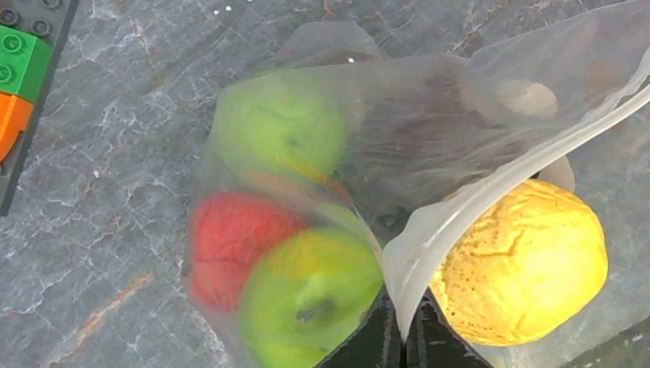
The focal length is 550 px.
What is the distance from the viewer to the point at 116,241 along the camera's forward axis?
33.1 centimetres

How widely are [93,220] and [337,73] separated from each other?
0.532 feet

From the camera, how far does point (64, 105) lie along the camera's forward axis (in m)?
0.335

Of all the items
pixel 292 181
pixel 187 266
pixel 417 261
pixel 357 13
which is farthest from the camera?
pixel 357 13

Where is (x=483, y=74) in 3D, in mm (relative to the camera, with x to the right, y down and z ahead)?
(101, -70, 344)

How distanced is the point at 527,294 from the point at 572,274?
0.067 feet

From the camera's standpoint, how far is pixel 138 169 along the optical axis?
0.334 m

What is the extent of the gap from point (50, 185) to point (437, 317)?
28.0cm

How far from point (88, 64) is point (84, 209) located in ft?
0.267

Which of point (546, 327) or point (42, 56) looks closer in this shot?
point (546, 327)

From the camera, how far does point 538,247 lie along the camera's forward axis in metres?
0.192

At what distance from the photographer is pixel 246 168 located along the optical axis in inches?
12.52

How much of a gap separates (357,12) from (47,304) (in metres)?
0.245

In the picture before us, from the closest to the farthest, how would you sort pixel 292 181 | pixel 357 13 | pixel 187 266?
pixel 292 181
pixel 187 266
pixel 357 13

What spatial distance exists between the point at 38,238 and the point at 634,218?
0.367m

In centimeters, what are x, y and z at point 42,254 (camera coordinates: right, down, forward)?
(-15.3, 4.0, 32.8)

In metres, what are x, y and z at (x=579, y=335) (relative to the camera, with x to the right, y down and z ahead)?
(0.169, 0.101, 0.341)

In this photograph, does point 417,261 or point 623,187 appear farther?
point 623,187

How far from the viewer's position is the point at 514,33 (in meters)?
0.352

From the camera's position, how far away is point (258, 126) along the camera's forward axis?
32.5cm

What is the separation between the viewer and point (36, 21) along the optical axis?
0.325 metres

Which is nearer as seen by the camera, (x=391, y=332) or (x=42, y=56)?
(x=391, y=332)

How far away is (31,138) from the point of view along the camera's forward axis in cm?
33.1
